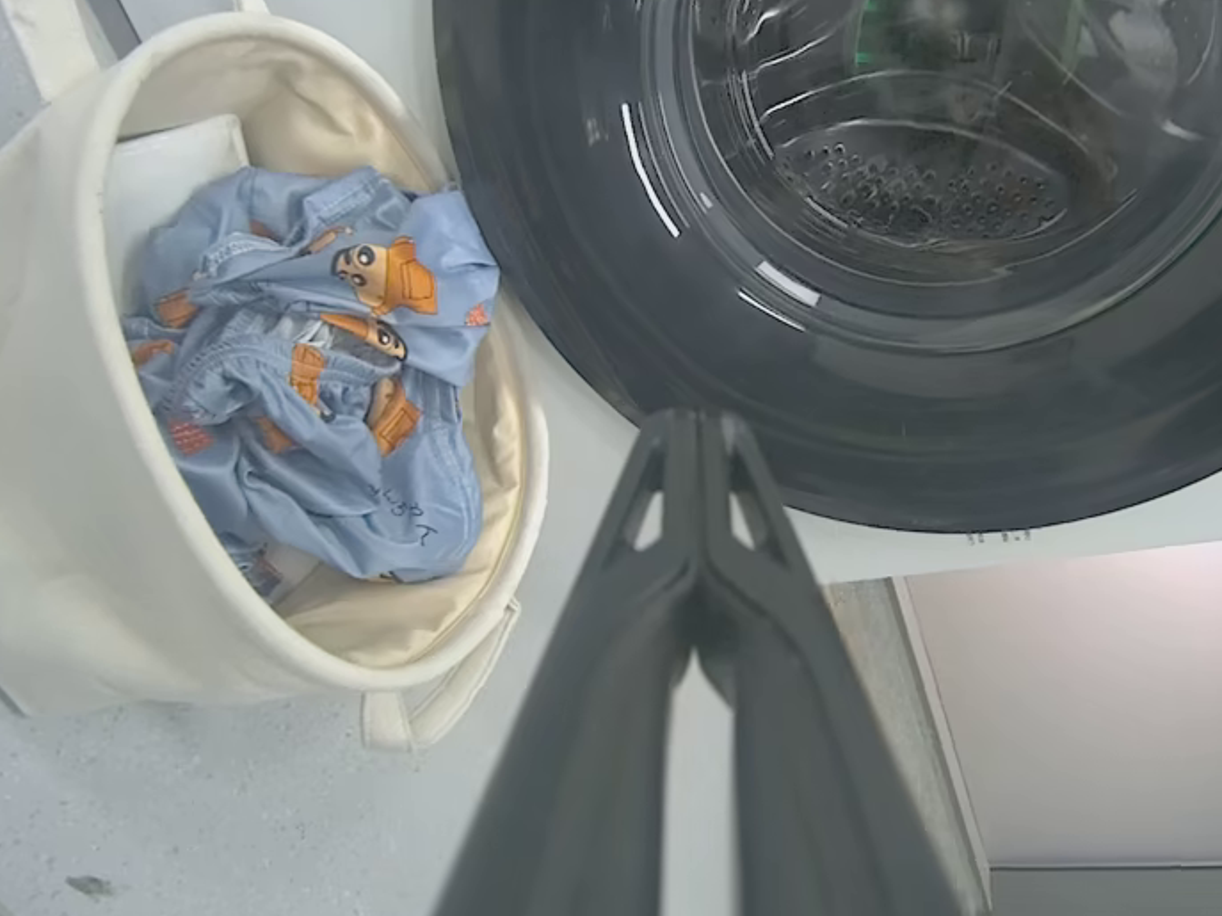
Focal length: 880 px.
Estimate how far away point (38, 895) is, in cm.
42.7
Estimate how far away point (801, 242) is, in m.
0.495
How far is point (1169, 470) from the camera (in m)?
0.425
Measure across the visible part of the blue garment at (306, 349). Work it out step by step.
Physical span ≈ 17.0 cm
Opposite edges: (293, 546), (318, 179)
Apparent span = sqrt((318 - 293)^2 + (546 - 179)^2) = 368 px
